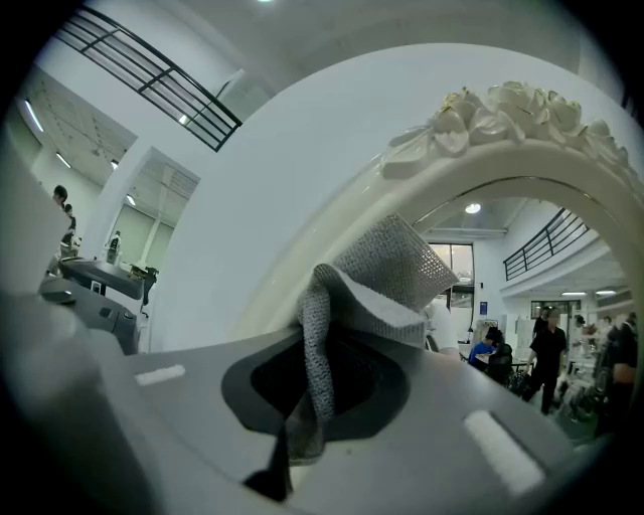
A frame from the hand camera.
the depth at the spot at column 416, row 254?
9.5 centimetres
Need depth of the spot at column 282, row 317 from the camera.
9.3 centimetres
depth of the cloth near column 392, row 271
9.8 centimetres
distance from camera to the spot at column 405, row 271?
9.7 centimetres
